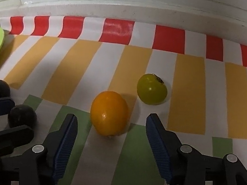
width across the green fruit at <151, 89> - 3 centimeters.
